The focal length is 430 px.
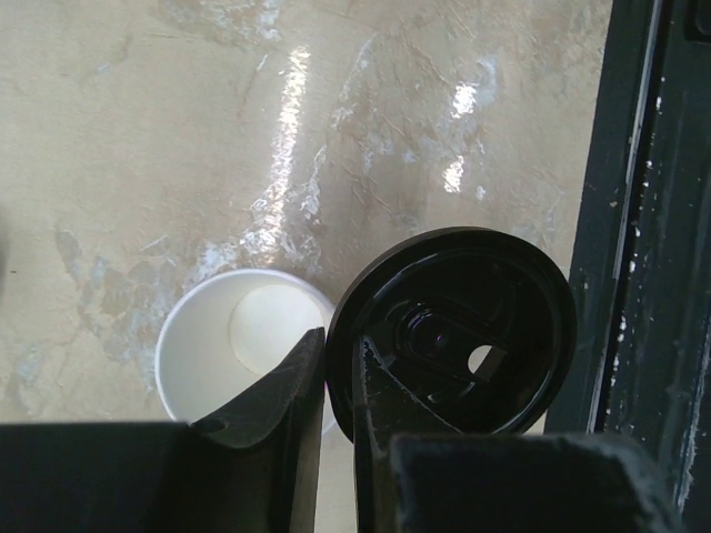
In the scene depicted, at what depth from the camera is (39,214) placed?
27.0cm

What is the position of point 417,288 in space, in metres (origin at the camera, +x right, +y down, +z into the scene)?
(0.019, 0.006, 0.150)

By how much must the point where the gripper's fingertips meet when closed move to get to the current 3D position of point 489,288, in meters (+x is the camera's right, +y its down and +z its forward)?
(0.053, -0.018, 0.007)

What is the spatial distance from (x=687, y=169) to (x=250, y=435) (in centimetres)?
34.7

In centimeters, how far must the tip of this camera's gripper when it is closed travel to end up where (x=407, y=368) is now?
3.1

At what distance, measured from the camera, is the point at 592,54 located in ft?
0.965

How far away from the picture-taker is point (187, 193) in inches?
10.88

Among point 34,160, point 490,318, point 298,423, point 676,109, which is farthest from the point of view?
point 676,109

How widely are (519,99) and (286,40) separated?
159mm

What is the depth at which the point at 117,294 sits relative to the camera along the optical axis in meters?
0.275

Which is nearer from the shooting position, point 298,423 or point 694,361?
point 298,423

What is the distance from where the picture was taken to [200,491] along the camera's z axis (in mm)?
41

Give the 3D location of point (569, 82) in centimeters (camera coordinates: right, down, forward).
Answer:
(14.1, -12.8, 29.4)

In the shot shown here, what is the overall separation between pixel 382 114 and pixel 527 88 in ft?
0.331

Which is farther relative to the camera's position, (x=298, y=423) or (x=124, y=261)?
(x=124, y=261)

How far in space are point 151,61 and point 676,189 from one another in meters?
0.360

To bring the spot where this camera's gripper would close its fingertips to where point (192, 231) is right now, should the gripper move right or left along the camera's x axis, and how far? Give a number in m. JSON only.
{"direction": "left", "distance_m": 0.101}

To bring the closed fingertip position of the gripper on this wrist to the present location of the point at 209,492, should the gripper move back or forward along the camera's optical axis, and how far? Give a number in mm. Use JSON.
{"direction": "back", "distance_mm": 105}

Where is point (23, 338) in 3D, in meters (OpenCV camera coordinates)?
(-0.215, 0.043, 0.272)

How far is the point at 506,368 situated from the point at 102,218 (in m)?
0.255

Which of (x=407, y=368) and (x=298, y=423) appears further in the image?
(x=407, y=368)

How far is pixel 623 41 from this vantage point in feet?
0.971

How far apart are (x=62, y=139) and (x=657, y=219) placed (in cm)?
39.7

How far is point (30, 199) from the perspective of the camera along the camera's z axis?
0.882ft

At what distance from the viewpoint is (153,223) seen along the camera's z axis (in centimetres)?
27.5

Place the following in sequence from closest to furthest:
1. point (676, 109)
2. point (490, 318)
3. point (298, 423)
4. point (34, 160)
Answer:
point (298, 423) < point (490, 318) < point (34, 160) < point (676, 109)

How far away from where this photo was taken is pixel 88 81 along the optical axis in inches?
10.59
